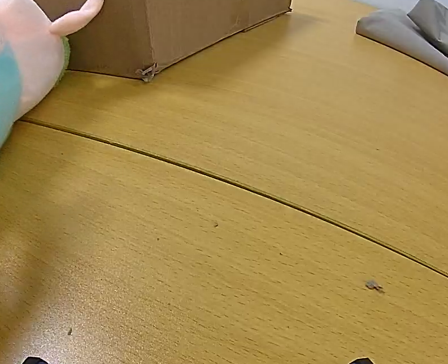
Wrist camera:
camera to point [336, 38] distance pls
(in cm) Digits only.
40.7
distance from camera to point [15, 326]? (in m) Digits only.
0.115
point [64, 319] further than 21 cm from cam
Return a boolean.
False
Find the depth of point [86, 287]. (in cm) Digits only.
13.2
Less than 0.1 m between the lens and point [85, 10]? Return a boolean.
False
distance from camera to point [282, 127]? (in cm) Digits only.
22.9
